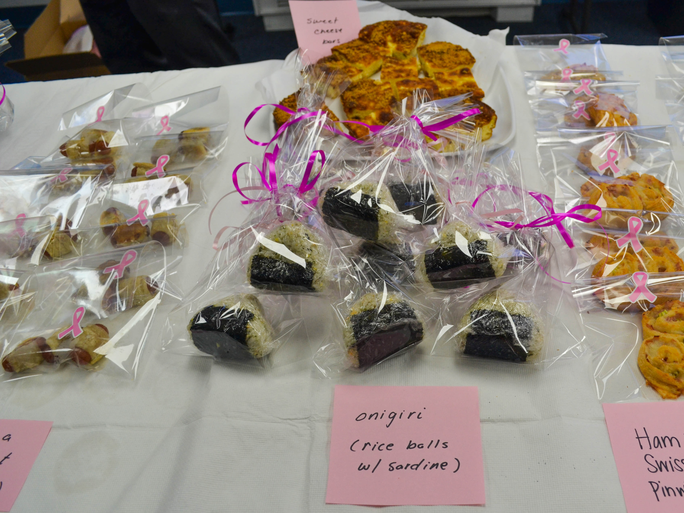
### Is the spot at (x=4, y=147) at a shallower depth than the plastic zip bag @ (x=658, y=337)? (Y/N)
N

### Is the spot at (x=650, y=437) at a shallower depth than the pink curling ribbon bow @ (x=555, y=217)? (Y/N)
Y

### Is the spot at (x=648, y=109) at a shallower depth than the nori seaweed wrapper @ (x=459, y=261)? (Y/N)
N

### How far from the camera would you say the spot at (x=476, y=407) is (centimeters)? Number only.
50

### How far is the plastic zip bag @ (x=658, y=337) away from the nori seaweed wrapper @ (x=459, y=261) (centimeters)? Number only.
20

